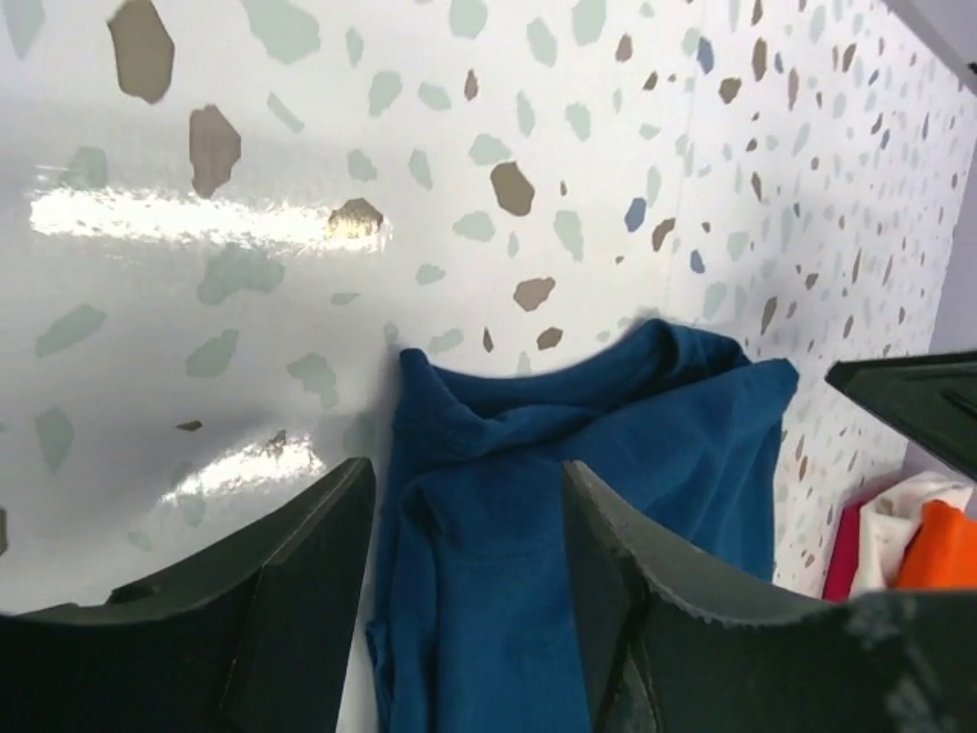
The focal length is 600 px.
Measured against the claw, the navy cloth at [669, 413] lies right.
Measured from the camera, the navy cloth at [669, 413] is 0.231 meters away.
